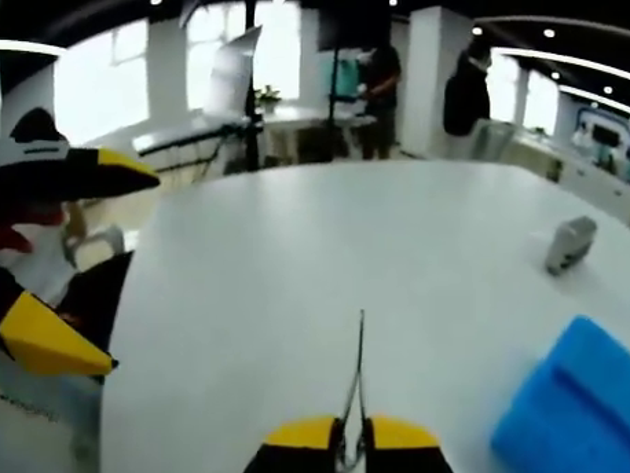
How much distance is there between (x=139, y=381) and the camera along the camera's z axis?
0.177 m

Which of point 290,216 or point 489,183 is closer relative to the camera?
point 290,216

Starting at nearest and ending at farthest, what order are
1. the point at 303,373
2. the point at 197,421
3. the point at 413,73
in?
the point at 197,421 < the point at 303,373 < the point at 413,73

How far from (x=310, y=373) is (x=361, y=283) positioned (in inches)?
4.52

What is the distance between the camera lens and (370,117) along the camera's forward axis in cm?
213.4

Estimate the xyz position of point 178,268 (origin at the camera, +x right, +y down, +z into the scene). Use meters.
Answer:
(-0.161, 0.033, 0.313)

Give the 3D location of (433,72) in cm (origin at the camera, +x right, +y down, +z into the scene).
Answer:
(153.3, -233.5, 332.3)

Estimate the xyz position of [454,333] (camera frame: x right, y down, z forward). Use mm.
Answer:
(118, 81, 217)

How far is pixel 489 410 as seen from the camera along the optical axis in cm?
14.7

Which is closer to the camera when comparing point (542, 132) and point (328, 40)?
point (328, 40)

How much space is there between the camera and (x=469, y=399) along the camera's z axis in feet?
0.519

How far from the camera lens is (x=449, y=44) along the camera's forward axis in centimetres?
308.0

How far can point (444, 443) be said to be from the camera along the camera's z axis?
132 millimetres

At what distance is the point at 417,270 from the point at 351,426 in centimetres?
19.4

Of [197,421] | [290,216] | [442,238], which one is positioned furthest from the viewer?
[290,216]

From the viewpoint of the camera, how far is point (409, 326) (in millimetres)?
227

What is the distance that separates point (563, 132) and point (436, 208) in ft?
20.183

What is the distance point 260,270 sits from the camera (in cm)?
30.7

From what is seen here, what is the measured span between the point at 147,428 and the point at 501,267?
0.392m

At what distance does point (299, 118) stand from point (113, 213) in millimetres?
2394

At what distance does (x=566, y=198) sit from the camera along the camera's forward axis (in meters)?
0.608

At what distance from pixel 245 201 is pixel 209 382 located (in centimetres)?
35.0

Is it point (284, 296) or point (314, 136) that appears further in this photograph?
point (314, 136)
